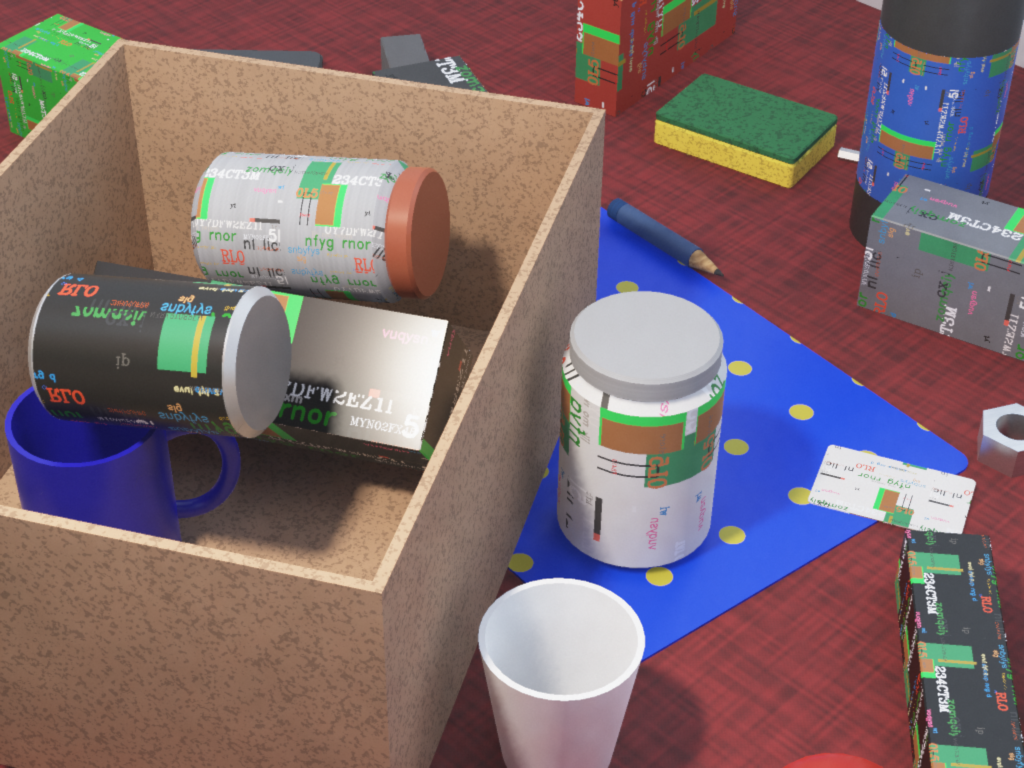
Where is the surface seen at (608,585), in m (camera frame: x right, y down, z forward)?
(0.052, 0.108, 0.965)

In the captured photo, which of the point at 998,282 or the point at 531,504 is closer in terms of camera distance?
the point at 531,504

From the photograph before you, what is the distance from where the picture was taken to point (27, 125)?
4.302 ft

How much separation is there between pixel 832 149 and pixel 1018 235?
0.240 meters

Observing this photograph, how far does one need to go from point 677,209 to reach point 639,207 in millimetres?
26

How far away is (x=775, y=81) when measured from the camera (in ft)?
4.598

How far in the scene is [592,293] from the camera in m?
1.088

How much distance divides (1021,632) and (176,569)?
0.455 metres

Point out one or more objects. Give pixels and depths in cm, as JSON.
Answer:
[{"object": "card", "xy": [892, 491], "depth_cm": 102.5}, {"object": "sponge", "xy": [745, 130], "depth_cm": 129.1}]

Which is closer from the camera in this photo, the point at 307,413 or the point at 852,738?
the point at 852,738

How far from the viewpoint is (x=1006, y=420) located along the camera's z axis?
105.6cm

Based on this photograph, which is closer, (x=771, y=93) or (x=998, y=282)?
(x=998, y=282)

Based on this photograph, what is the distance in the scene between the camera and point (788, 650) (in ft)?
3.057

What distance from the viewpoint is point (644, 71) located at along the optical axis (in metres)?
1.364

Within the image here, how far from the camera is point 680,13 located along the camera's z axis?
1.374m

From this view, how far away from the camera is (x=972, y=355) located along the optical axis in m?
1.130

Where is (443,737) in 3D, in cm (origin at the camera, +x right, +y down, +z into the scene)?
(-3.4, 17.3, 88.4)

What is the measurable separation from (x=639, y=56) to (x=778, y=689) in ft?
1.948
